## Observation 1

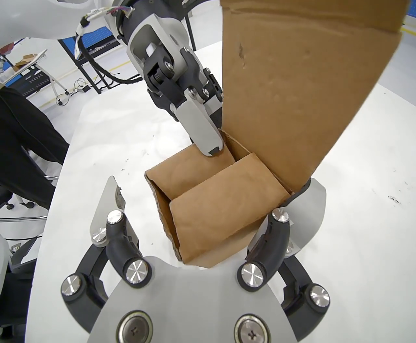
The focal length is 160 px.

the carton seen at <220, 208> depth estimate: 10 cm
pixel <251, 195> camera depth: 10 cm
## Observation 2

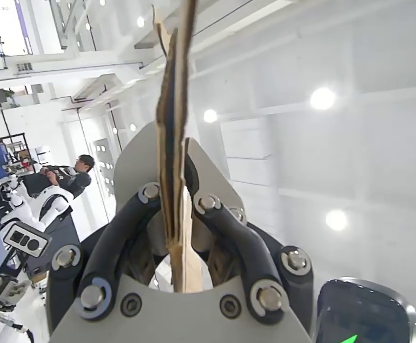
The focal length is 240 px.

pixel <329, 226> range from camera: 512 cm
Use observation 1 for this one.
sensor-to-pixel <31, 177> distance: 66 cm
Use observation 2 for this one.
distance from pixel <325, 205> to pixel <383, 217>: 94 cm
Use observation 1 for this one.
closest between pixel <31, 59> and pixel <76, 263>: pixel <76, 263>
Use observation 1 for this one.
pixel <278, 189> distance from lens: 10 cm
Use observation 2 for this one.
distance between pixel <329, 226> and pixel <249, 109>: 291 cm
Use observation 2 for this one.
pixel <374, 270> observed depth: 475 cm
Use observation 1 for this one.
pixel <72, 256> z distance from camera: 20 cm
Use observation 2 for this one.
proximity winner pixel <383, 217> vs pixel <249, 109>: pixel <383, 217>
